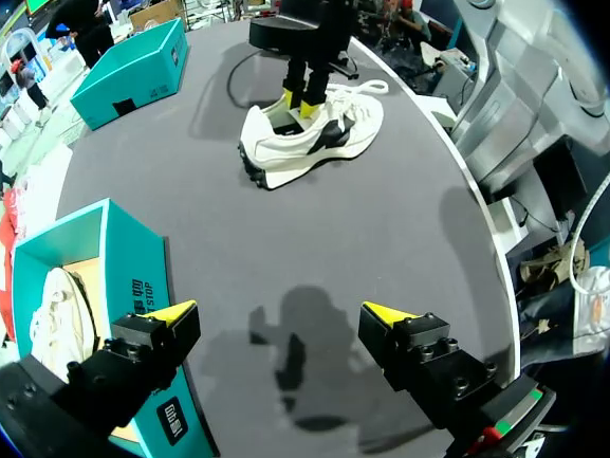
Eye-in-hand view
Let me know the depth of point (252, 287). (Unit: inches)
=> 11.5 in
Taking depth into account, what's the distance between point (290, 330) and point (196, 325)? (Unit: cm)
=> 19.8 cm
